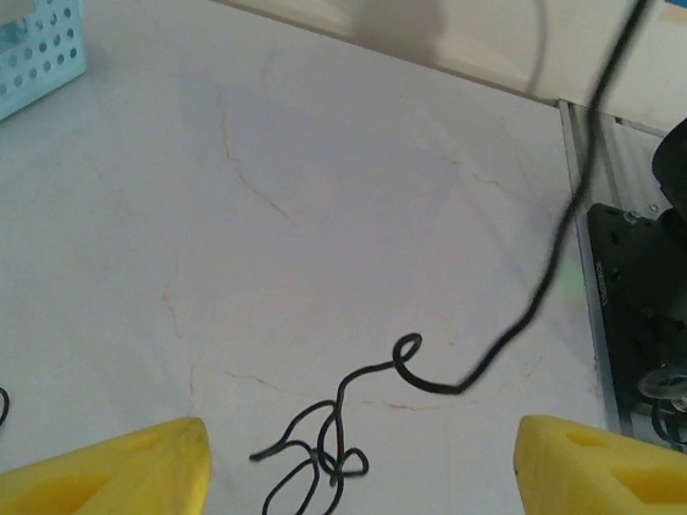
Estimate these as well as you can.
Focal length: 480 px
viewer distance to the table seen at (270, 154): 384 millimetres
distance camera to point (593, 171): 467 millimetres
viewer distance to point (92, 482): 72 millimetres
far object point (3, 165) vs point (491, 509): point (3, 165)
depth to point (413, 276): 322 millimetres
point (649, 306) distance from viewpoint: 315 millimetres
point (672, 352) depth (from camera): 307 millimetres
